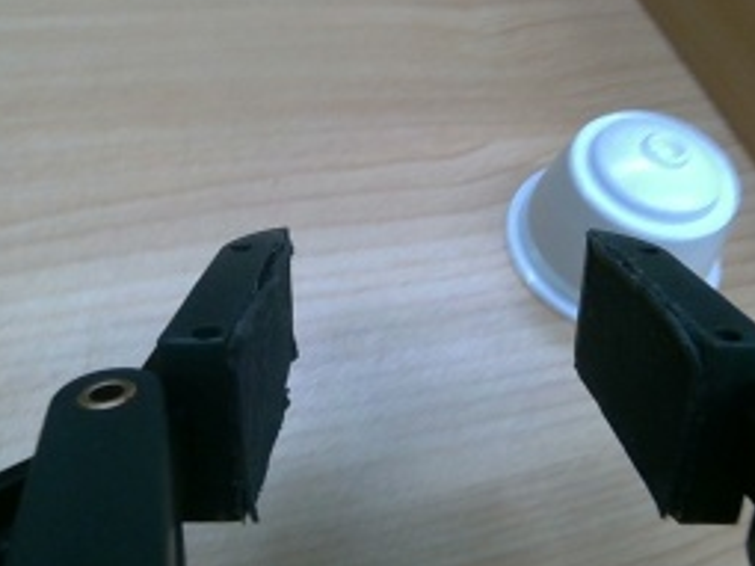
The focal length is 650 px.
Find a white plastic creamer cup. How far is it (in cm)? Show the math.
Pixel: (641, 182)
Opposite edges: (506, 235), (737, 182)
Span in the image = √((737 - 506)² + (235 - 182)²) = 237 px
Physical span ≈ 5.3 cm
Depth = focal length × physical span / span in the image = 650 × 5.3 / 237 = 14.5 cm
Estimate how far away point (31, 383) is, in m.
0.136
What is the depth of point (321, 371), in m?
0.142
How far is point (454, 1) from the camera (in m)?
0.220
